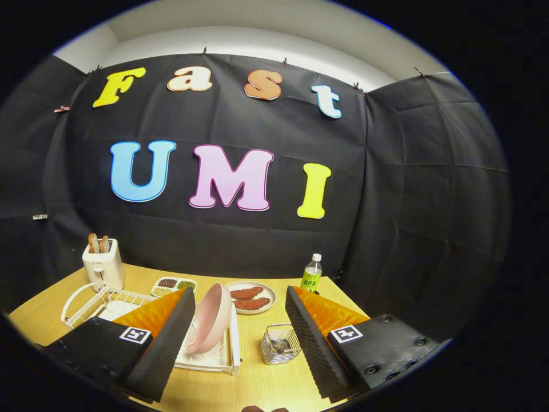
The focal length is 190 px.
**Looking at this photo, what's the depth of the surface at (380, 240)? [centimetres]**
93.1 cm

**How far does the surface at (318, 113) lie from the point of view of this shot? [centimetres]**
92.9 cm

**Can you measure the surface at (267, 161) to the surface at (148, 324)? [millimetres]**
829 mm

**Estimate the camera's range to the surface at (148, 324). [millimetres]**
63 mm

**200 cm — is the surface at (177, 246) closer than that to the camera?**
yep

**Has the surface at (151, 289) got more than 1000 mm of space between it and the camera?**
nope

